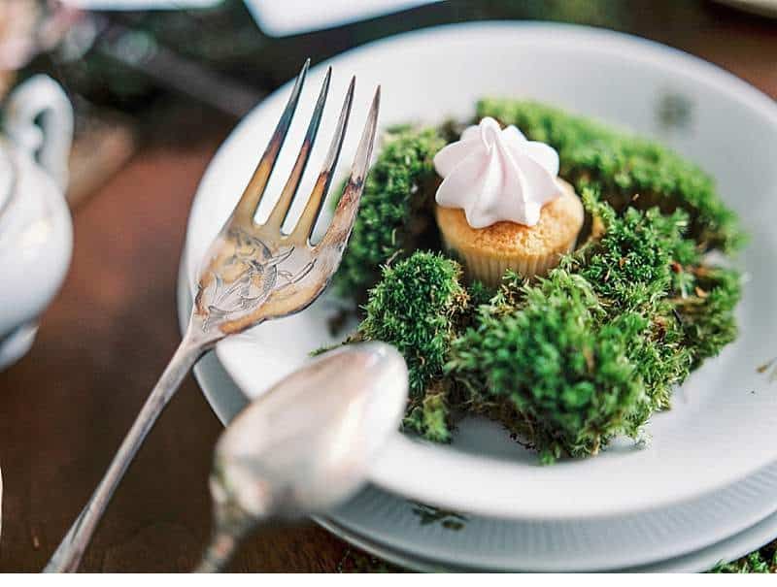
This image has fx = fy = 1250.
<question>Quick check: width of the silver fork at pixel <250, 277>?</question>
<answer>2.9 cm.</answer>
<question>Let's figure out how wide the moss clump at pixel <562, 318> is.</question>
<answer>10.4 cm.</answer>
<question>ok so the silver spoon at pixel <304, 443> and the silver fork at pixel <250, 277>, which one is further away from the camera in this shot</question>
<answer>The silver fork.</answer>
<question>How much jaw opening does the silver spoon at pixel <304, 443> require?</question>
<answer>2.9 cm.</answer>
